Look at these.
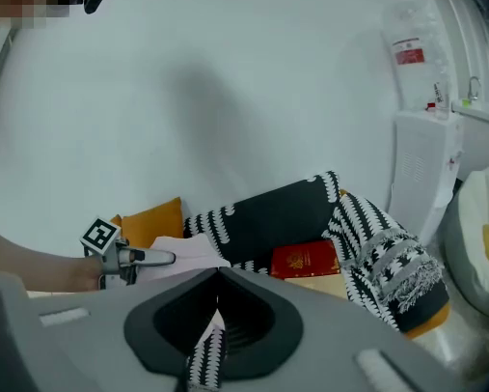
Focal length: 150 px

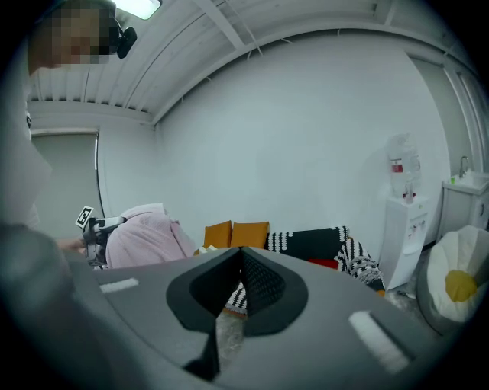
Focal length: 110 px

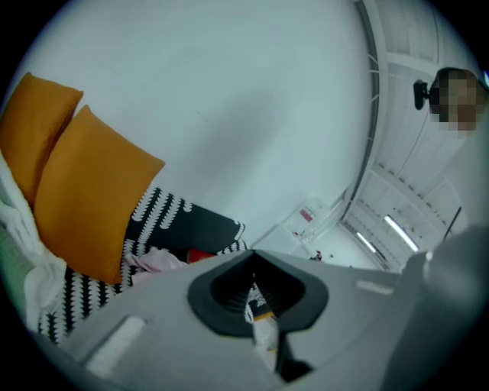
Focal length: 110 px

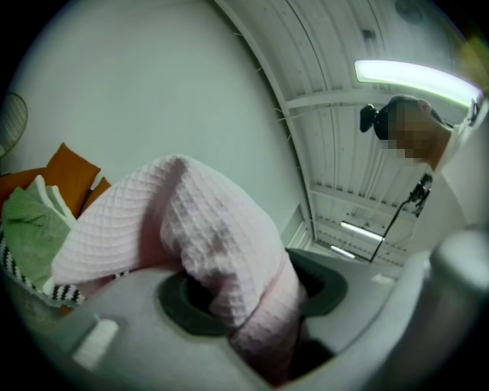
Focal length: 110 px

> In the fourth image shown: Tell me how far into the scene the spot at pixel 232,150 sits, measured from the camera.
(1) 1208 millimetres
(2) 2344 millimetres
(1)
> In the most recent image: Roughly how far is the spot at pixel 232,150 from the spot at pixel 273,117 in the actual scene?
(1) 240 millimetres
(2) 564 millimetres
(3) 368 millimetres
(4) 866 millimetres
(4)
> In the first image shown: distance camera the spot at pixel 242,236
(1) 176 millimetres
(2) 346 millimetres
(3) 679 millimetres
(3)
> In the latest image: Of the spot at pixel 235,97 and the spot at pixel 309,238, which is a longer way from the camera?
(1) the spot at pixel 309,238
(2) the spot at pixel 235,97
(1)
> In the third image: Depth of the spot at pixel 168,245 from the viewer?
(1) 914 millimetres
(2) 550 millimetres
(2)
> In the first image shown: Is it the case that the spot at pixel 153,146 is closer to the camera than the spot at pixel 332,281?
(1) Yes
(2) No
(2)
